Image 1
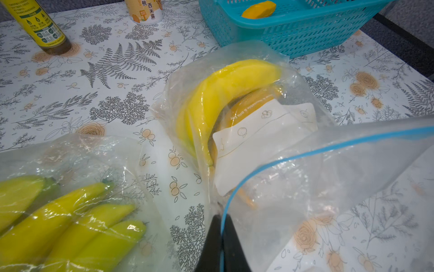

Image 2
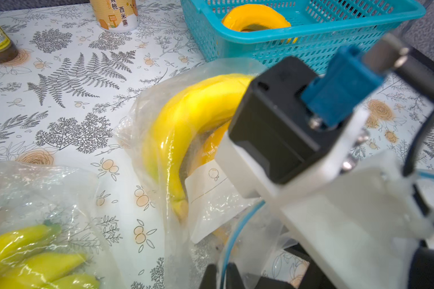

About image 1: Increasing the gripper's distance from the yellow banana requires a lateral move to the right.
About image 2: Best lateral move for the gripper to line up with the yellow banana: left.
